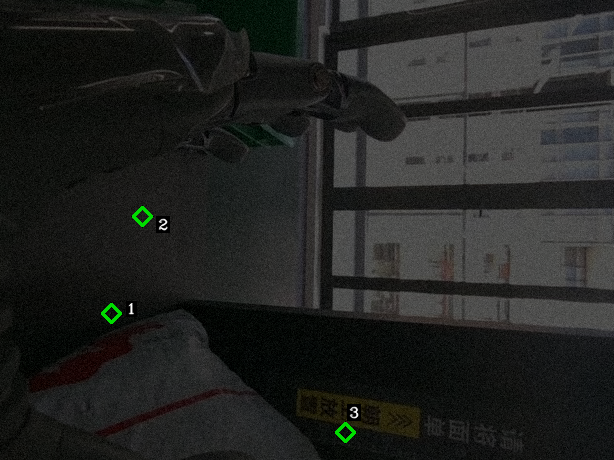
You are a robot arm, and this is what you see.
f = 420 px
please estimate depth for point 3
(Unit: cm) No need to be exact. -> 29cm
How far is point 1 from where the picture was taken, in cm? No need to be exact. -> 27cm
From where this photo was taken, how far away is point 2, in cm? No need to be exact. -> 30cm
